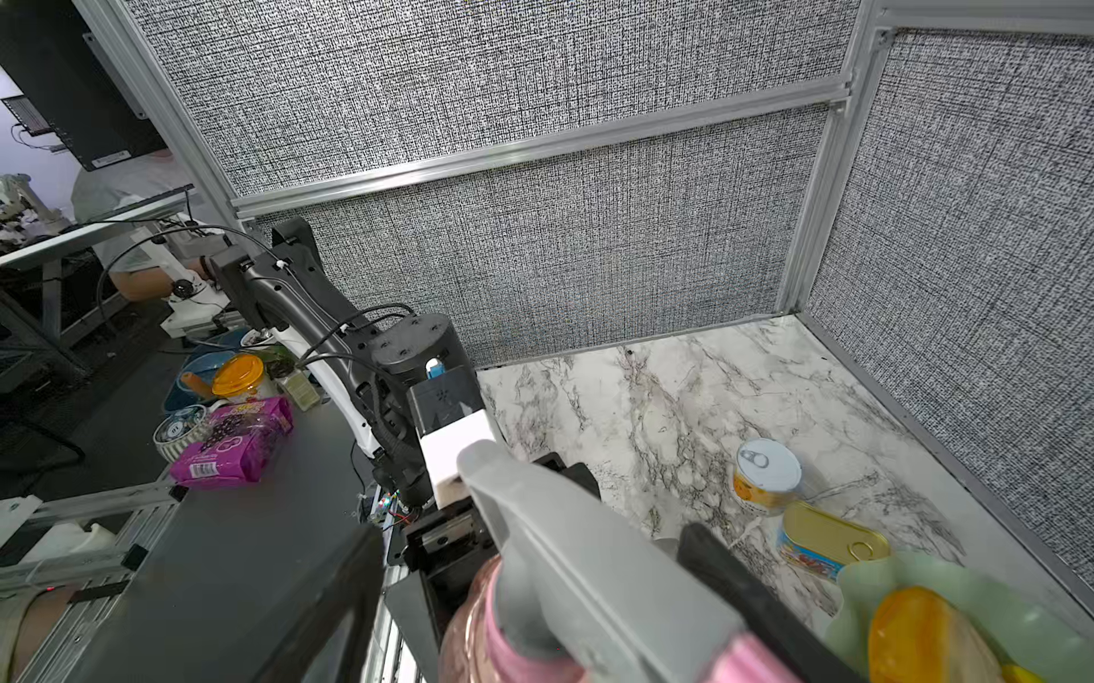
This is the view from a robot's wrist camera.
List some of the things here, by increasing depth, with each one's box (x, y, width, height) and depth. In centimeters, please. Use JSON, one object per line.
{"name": "yellow mango", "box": [868, 587, 135, 96], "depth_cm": 34.2}
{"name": "round tin can", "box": [733, 438, 69, 77], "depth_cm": 49.3}
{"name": "pink snack package", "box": [170, 396, 123, 93], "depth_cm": 67.5}
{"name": "orange lidded container", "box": [211, 353, 66, 51], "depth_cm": 75.9}
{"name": "blue plastic basket", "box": [163, 327, 85, 87], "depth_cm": 82.2}

